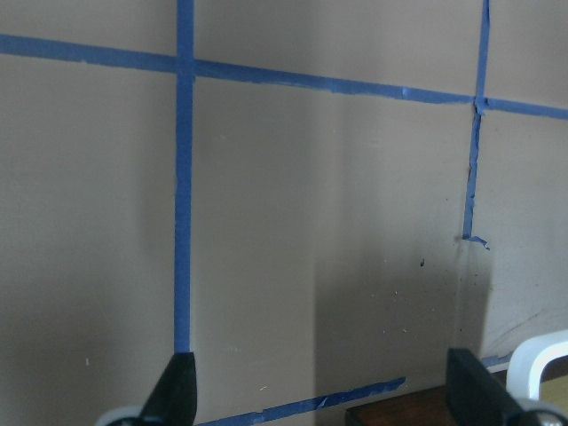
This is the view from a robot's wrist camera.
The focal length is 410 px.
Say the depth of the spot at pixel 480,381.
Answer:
roughly 12.0cm
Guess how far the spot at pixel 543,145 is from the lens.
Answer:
roughly 38.0cm
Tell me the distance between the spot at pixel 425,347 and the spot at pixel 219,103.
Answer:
roughly 25.9cm
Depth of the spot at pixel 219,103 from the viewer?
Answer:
roughly 25.3cm
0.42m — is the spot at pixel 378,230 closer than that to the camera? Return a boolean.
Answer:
true
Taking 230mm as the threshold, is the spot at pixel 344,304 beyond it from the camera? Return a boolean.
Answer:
true
